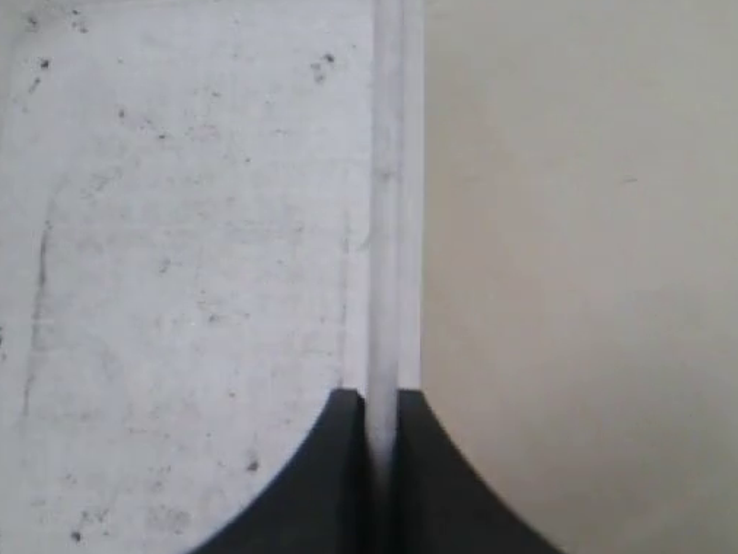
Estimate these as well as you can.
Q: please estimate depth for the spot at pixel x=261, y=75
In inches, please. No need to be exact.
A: 8
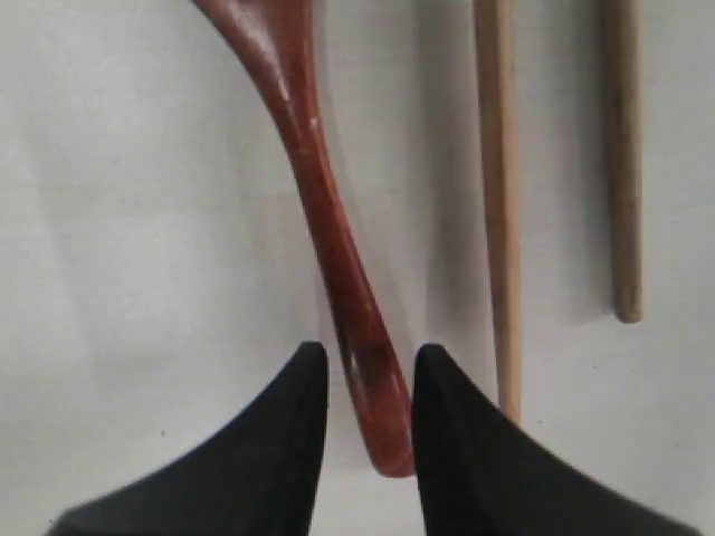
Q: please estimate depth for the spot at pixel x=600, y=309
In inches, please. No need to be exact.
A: 6
